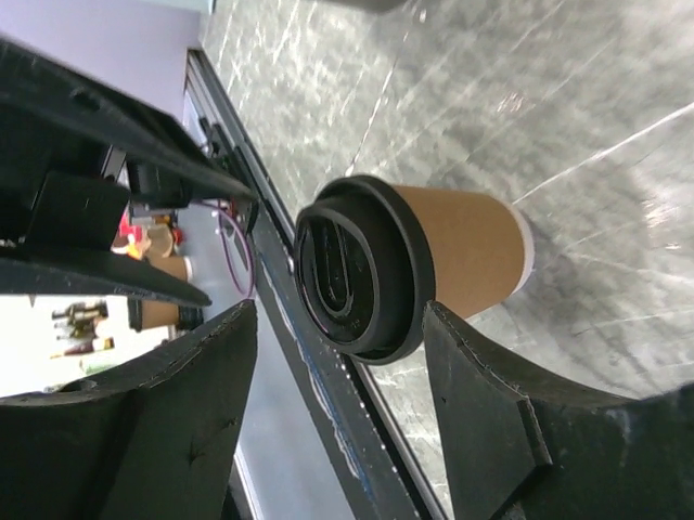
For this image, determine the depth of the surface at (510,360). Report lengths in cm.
Seen from the camera, the surface at (510,360) lies at a depth of 9.2 cm.
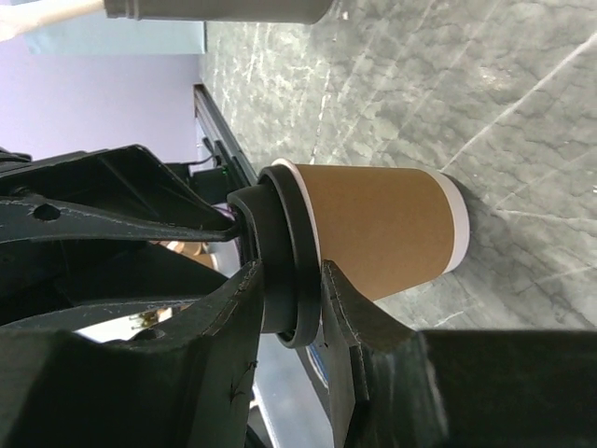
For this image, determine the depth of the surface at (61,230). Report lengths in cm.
Seen from the camera, the surface at (61,230) lies at a depth of 15.9 cm.
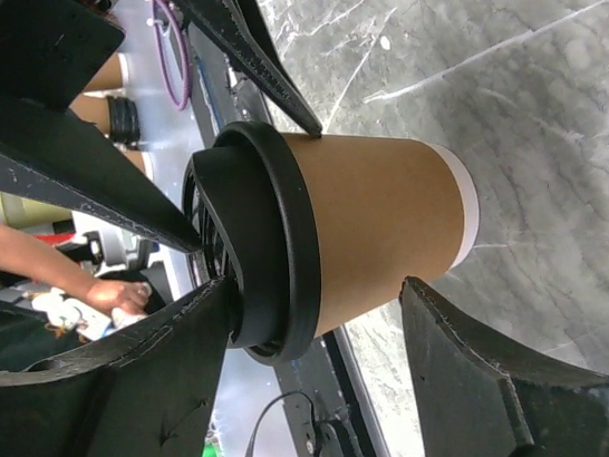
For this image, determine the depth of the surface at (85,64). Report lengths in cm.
Seen from the camera, the surface at (85,64) lies at a depth of 16.8 cm.
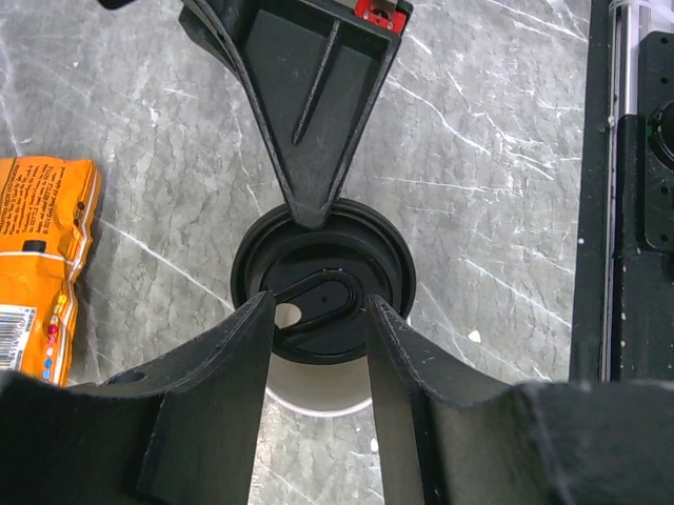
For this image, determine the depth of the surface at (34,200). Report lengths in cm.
Seen from the camera, the surface at (34,200) lies at a depth of 26.2 cm.
